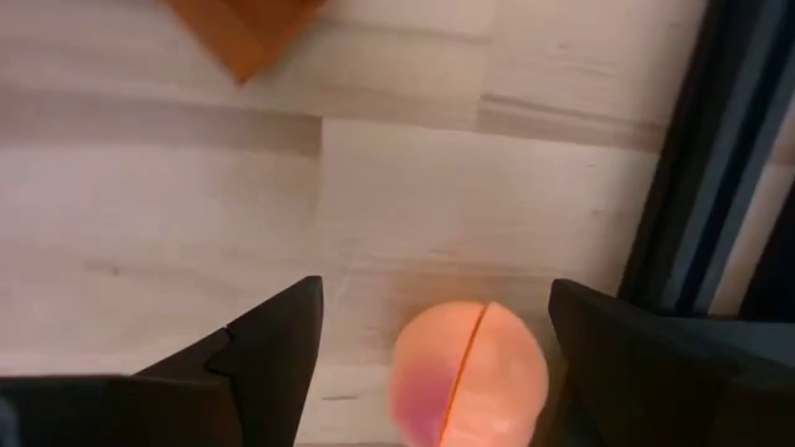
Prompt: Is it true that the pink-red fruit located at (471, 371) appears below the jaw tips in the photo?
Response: yes

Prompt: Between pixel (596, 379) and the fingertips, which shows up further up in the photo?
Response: the fingertips

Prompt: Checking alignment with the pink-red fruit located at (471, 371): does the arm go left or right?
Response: right

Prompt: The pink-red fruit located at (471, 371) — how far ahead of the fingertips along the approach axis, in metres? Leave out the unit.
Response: 0.008

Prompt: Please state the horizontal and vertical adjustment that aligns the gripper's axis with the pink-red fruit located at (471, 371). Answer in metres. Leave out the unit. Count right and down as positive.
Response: (0.014, 0.033)

